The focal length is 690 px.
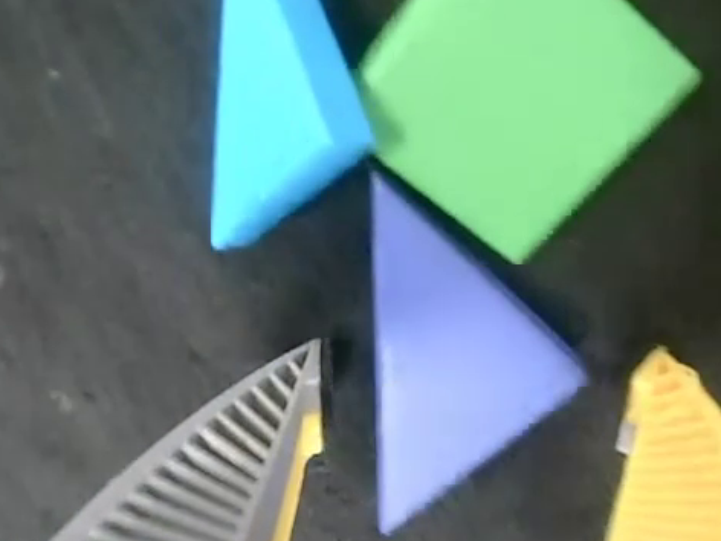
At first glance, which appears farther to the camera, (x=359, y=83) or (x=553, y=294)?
(x=553, y=294)

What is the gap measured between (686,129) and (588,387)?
4.7cm

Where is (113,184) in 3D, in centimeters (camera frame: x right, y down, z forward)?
(-3.9, -1.4, 11.1)

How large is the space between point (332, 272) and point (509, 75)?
0.043m

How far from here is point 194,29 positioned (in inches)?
3.97

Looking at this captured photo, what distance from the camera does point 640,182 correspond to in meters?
0.108

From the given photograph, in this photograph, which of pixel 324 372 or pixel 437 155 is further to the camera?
pixel 324 372

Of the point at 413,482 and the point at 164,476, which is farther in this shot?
the point at 413,482

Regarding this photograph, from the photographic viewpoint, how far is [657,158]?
0.106m

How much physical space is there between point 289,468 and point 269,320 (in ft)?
0.089

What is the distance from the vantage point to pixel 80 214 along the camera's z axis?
0.113 metres

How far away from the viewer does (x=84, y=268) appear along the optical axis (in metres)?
0.117

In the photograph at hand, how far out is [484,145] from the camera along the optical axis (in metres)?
0.096

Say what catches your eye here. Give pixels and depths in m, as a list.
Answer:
- green square (527, 72): 0.092 m
- purple triangle (451, 373): 0.112 m
- light blue triangle (268, 98): 0.090 m

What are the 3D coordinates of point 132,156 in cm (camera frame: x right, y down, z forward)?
(-3.6, -1.8, 10.9)

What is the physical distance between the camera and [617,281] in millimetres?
115

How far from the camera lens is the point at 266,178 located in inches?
3.73
